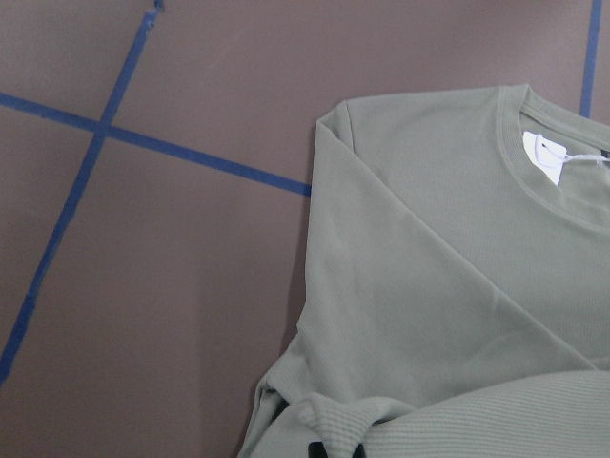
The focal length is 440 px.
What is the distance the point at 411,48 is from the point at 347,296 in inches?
9.23

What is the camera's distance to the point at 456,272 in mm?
358

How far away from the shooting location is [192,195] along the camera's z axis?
0.356 m

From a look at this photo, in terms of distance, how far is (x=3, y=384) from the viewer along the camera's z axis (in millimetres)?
314

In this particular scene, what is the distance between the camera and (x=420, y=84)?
1.304ft

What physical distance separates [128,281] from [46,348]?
0.240 ft

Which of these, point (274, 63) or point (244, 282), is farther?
point (274, 63)

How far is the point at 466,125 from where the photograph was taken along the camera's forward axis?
390 mm

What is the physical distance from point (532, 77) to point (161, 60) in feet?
1.098

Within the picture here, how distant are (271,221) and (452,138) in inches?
6.84

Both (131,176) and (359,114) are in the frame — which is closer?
(131,176)

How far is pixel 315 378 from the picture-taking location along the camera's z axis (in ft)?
1.085

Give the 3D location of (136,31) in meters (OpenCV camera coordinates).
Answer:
(-0.146, -0.173, 0.383)

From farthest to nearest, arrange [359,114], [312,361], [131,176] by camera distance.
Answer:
[359,114] > [131,176] > [312,361]

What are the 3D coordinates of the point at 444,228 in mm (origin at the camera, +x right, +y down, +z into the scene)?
(115, -3, 366)

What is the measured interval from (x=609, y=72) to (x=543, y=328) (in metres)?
0.258

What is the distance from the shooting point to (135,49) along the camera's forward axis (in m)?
0.379

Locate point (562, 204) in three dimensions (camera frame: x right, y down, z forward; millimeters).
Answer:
(222, -23, 381)

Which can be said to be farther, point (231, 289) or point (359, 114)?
point (359, 114)

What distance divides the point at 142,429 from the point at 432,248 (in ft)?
0.843

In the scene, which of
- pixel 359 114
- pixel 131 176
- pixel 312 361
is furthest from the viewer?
pixel 359 114

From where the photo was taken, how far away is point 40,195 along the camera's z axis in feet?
1.134

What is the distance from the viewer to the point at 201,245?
348 mm
